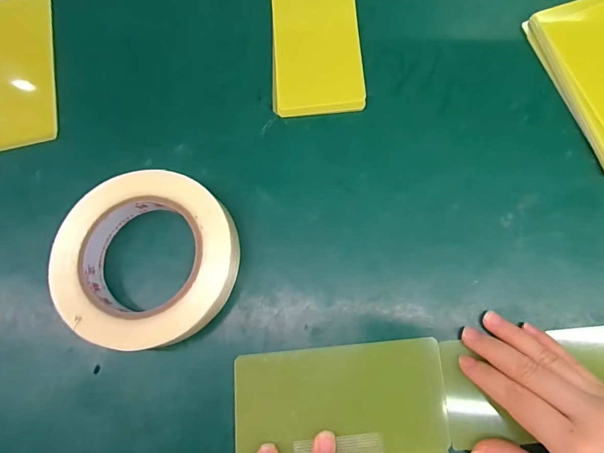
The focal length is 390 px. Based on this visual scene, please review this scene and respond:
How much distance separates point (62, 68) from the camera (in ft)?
1.172

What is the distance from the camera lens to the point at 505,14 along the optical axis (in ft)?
0.995

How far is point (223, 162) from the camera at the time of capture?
1.034 ft

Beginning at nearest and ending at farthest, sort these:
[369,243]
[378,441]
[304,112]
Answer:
[378,441], [369,243], [304,112]

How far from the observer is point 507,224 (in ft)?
0.869

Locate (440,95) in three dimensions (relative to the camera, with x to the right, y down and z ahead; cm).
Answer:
(11.0, -10.2, 29.7)

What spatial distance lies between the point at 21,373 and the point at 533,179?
0.385 metres

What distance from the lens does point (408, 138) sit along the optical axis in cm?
29.5

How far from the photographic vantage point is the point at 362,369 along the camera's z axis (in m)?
0.259

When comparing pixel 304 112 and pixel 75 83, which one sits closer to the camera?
pixel 304 112

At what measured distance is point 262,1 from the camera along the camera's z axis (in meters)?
0.339

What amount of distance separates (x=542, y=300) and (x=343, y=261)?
140 millimetres

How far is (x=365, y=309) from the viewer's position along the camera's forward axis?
26.9 centimetres

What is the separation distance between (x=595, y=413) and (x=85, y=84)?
1.390 feet

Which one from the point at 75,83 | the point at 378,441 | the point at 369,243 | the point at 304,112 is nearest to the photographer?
the point at 378,441

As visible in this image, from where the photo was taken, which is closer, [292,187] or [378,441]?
[378,441]

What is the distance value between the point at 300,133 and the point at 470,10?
0.581 feet

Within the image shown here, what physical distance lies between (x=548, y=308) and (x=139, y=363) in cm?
28.1

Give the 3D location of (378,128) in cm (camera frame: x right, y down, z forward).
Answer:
(6.1, -7.5, 30.0)

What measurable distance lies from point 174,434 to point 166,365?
1.74 inches

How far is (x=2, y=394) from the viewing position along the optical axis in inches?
11.86

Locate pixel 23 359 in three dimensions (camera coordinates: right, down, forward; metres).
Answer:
(-0.188, 0.092, 0.303)

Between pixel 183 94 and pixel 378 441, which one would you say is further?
pixel 183 94
